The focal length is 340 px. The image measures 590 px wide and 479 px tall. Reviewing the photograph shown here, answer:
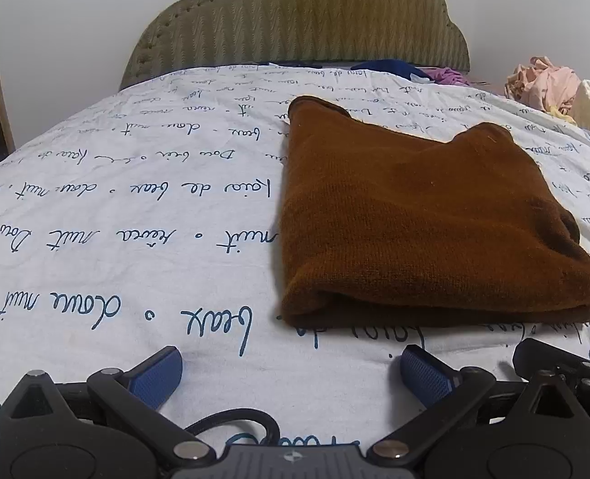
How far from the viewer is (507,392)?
76 mm

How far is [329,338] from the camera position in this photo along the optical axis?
14.2 centimetres

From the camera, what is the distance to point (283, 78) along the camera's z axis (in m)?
0.572

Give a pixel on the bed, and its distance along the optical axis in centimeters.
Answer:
(115, 239), 19.4 centimeters

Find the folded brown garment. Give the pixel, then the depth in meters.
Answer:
(428, 221), 0.152 meters

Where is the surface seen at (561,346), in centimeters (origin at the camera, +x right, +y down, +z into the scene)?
(14.5, 5.4, 13.5)

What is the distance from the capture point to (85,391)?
0.251ft

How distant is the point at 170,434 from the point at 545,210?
0.219m

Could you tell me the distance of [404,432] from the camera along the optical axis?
0.203ft

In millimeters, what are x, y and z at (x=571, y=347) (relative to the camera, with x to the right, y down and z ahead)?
(153, 55, 134)

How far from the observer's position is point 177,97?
45.2 centimetres

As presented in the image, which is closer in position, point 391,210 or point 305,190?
point 391,210

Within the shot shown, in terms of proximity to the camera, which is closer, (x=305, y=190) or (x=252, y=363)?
(x=252, y=363)

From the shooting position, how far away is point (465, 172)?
211 mm

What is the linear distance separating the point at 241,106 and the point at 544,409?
1.381 ft

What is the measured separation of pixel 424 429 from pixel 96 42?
1.248 m

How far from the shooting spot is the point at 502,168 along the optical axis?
0.708ft

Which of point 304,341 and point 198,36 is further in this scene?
point 198,36

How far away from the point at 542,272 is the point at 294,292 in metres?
0.123
